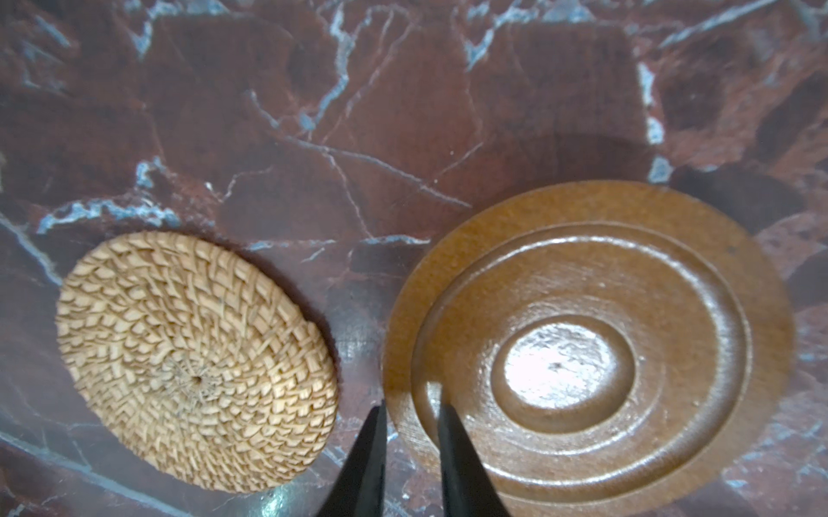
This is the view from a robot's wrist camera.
* **end effector centering move for the rattan coaster near (192, 358):** 7.9cm left, 1.0cm up
* **fingers-to-amber coaster near (583, 350) vertical offset, tool frame:** 2.7cm up
* **the amber coaster near (583, 350) lateral offset from jaws:** 5.1cm right
* **fingertip plane to the rattan coaster near (192, 358):** 1.8cm
